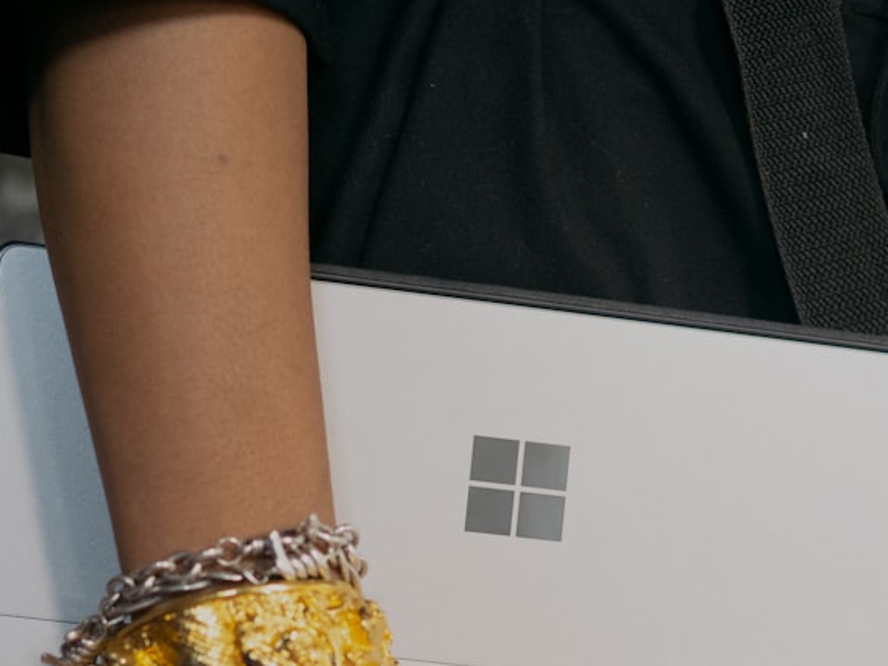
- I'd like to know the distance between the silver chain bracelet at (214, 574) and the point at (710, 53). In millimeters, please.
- 209 millimeters
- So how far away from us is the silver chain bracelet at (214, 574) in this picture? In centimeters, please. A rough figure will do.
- 41 centimeters
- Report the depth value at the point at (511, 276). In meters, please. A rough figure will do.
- 0.50 meters
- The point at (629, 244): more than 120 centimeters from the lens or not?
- no
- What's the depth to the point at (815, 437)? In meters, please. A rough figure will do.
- 0.49 meters
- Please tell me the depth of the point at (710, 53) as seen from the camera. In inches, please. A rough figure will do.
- 20 inches
